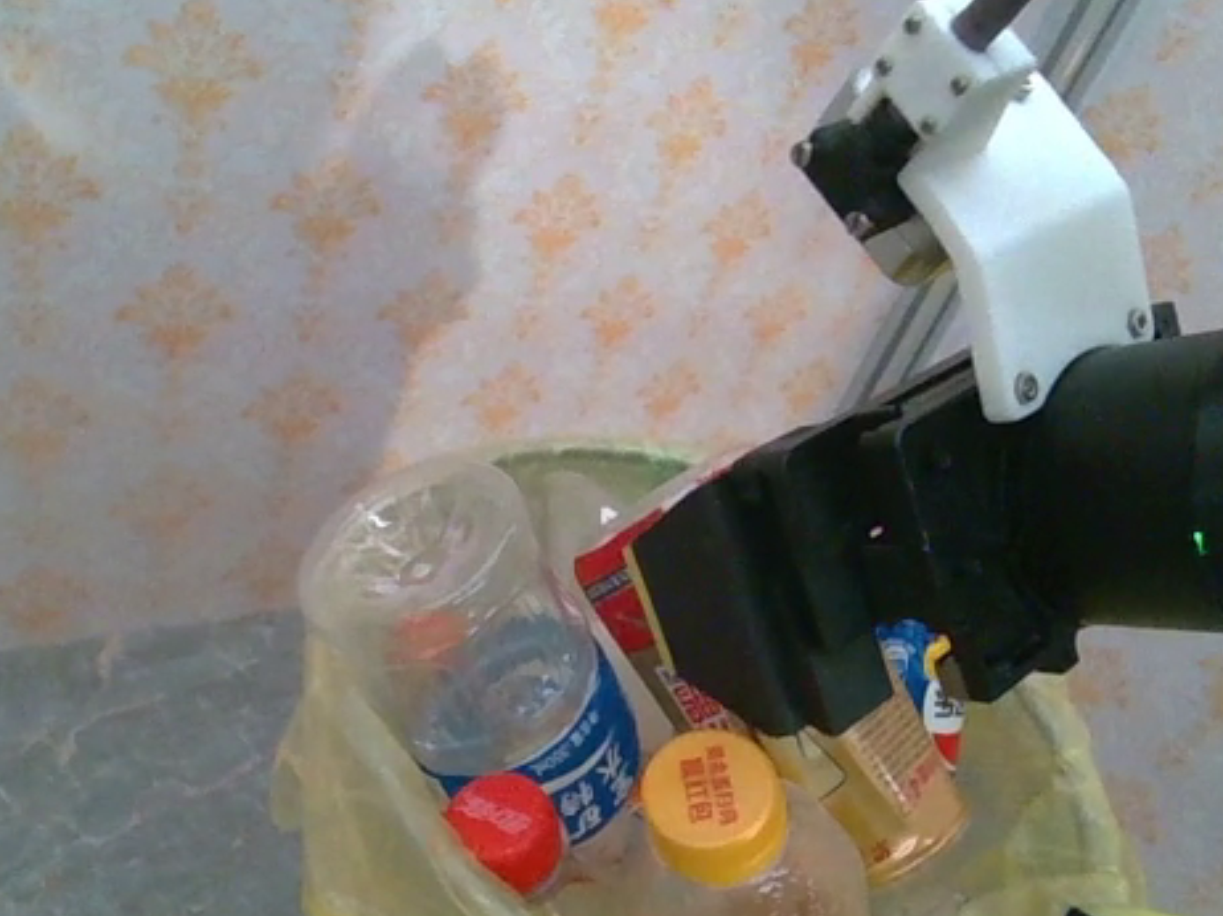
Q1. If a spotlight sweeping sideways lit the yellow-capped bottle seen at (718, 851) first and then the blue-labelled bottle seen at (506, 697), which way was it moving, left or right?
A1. Left.

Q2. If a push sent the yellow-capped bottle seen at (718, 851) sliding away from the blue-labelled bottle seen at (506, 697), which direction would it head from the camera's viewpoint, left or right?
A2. Right.

